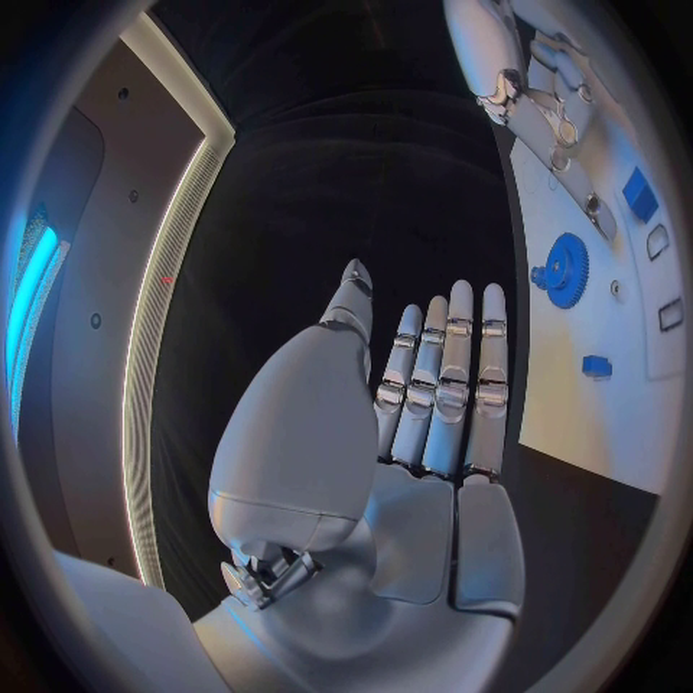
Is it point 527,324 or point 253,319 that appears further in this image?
point 253,319

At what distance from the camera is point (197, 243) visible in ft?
2.724

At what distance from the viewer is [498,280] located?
1.526 feet

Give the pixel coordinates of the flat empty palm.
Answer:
[420, 491]

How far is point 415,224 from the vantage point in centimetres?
54.5

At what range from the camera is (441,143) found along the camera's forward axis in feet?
1.886

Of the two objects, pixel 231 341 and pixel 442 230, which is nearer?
pixel 442 230

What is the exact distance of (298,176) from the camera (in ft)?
2.273

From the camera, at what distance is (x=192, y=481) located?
24.42 inches

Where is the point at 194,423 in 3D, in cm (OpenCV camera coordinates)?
(-65.7, 25.8, 65.7)

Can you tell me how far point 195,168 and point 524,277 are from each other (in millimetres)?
1555

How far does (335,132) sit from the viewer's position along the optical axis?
0.693 m

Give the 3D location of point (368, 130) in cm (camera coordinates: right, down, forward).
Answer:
(7.9, -74.0, 65.4)

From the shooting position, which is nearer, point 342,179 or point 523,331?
point 523,331

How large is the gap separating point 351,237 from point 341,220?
2.84 inches

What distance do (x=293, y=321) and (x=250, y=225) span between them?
1.453 feet

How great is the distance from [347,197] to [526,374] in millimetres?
659

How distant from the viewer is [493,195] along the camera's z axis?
50.2 centimetres
